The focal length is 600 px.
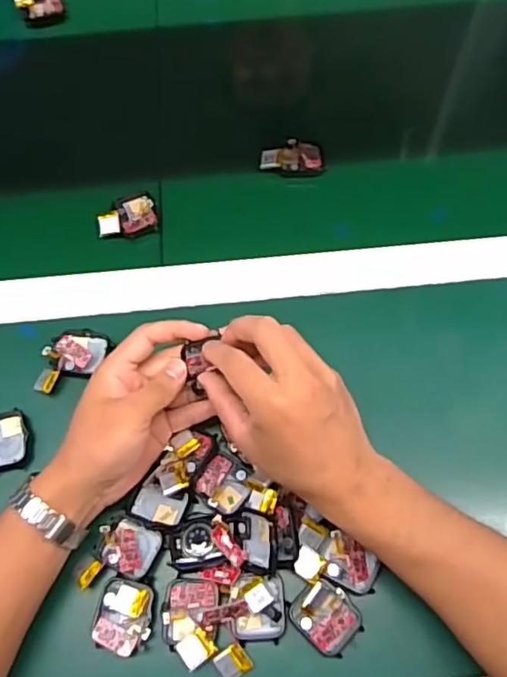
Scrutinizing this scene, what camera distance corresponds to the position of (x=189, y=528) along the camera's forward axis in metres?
0.423

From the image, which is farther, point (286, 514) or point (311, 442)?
point (286, 514)

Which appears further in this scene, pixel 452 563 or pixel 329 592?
pixel 329 592

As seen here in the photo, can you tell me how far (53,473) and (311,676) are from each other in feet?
0.723

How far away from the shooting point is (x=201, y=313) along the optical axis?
0.506 meters

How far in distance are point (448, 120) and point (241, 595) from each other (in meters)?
0.793

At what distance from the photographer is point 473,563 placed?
355 millimetres

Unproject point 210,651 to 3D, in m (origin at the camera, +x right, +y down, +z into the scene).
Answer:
(-0.028, 0.205, 0.386)

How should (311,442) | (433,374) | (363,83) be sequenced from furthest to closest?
(363,83)
(433,374)
(311,442)

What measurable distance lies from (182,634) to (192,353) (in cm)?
19.2

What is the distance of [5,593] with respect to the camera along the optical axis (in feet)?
1.211

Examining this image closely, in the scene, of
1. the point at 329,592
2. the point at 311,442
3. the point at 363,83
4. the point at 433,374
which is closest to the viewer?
the point at 311,442

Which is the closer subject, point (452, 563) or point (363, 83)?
point (452, 563)

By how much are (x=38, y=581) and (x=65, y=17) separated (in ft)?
1.895

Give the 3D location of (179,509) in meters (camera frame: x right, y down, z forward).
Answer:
(-0.054, 0.125, 0.433)

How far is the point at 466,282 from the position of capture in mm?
512

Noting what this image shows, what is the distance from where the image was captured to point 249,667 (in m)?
0.389

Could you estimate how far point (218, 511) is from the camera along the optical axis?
0.427 meters

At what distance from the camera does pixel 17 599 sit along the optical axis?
37.3cm

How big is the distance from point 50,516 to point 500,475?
1.061ft

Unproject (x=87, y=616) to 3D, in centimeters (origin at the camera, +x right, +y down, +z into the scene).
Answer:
(-11.6, 19.4, 41.2)

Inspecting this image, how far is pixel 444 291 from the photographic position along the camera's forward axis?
0.507 meters

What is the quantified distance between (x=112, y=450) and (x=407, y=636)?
0.236 metres
